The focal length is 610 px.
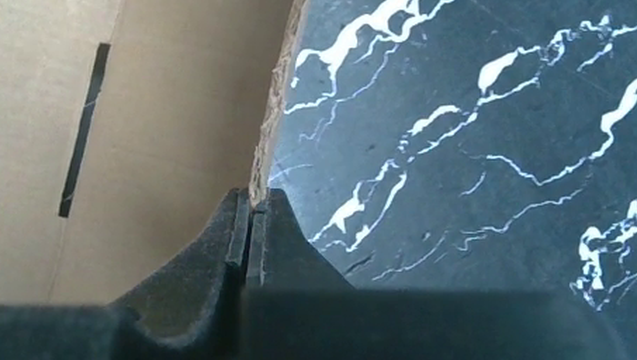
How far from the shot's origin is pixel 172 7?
0.23 m

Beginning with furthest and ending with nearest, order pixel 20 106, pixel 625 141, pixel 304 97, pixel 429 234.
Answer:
pixel 625 141 → pixel 429 234 → pixel 304 97 → pixel 20 106

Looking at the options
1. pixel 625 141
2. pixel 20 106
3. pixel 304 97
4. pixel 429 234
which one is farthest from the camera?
pixel 625 141

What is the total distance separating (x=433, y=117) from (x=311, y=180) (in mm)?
66

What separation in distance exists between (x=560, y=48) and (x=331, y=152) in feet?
0.43

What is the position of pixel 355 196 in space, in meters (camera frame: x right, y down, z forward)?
(0.016, 0.007, 0.275)

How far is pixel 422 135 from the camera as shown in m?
0.28

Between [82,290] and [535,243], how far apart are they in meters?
0.21

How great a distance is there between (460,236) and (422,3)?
111mm

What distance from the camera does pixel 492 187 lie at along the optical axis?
29.7cm

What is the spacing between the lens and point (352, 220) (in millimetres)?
275

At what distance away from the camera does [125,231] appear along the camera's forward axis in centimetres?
23.3

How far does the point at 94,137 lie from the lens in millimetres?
230

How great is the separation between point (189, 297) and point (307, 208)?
7.39 inches

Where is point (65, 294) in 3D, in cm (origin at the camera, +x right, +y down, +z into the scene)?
(-9.6, 4.3, 23.0)

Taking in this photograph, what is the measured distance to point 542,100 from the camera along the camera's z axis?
304 millimetres

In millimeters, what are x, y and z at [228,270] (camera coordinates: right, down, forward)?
(-14, 14, 94)

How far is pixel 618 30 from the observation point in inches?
12.46

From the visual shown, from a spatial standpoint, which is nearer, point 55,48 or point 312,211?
point 55,48

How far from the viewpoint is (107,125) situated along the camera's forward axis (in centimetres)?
23.1

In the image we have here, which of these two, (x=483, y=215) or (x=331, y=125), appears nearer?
(x=331, y=125)

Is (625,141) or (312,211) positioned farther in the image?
(625,141)

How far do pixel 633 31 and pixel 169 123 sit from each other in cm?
24.4
